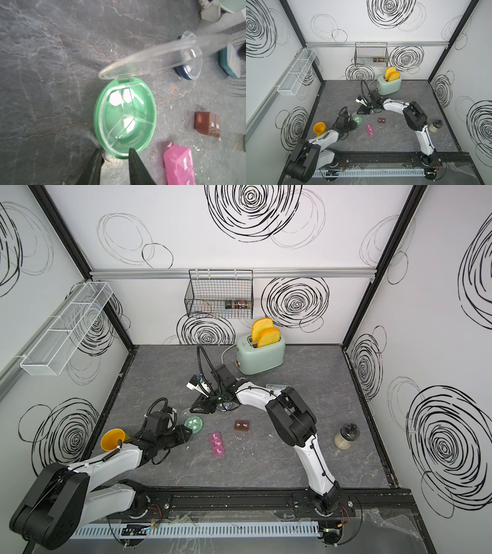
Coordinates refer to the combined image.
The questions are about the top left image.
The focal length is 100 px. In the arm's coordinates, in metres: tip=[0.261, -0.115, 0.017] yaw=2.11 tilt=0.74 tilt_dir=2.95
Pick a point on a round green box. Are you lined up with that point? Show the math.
Round green box: pixel (125, 118)
Going straight down, the gripper lands at: (114, 151)
Offset right in the picture ~ 0.017 m
Offset up in the picture ~ 0.026 m
Picture right, in the arm's axes = (cos(yaw), sin(yaw)) = (cos(2.11), sin(2.11)) = (-0.513, 0.858)
Picture up, in the arm's axes = (-sin(yaw), cos(yaw)) = (-0.858, -0.513)
Move = offset right * picture right + offset up * picture up = 0.017 * (-0.513, 0.858) + 0.026 * (-0.858, -0.513) = (-0.031, 0.001) m
Target = tip + move = (0.261, -0.115) + (-0.031, 0.001) = (0.230, -0.114) m
Distance to move = sqrt((-0.031)**2 + 0.001**2) = 0.031 m
Lined up (within 0.02 m)? 0.031 >= 0.02, so no
